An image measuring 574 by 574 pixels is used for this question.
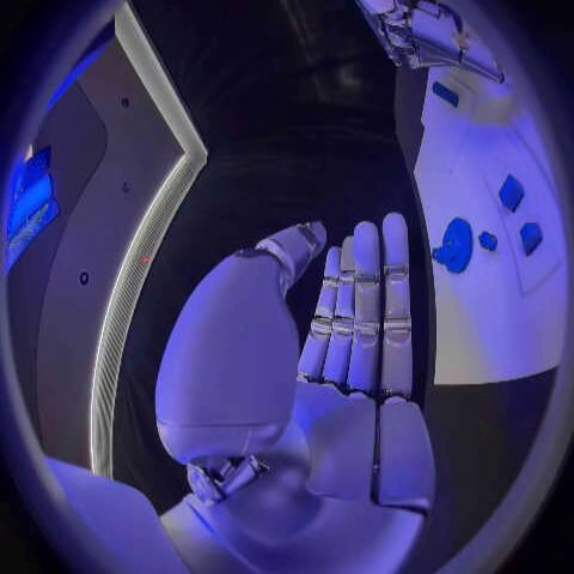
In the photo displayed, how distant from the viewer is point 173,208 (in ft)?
4.32

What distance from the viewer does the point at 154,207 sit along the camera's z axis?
1.19m

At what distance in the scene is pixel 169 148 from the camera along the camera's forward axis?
1199mm

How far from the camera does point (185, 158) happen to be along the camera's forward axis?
1337 millimetres

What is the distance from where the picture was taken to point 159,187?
1.20m

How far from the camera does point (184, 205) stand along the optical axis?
4.303 feet

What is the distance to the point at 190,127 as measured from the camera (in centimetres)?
131.6

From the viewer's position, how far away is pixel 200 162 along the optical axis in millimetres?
1446

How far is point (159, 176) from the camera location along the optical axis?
3.877 feet
